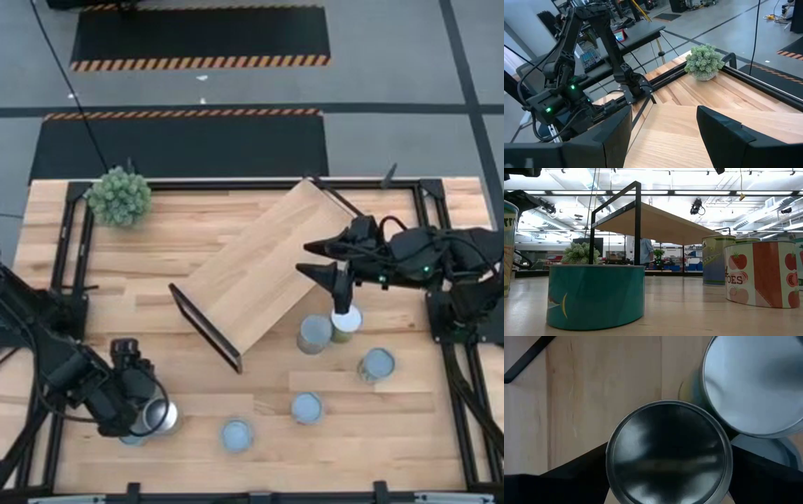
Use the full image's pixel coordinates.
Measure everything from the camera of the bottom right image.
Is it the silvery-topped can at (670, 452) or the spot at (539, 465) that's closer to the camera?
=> It looks like the silvery-topped can at (670, 452) is nearer.
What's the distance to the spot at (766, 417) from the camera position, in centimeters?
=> That's 7.7cm.
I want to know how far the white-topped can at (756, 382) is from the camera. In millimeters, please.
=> Approximately 76mm.
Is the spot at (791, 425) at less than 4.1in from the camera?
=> Yes.
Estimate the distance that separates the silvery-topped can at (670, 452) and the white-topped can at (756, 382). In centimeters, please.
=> I get 5.6cm.
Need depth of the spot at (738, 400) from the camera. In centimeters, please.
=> About 7.7cm from the camera.
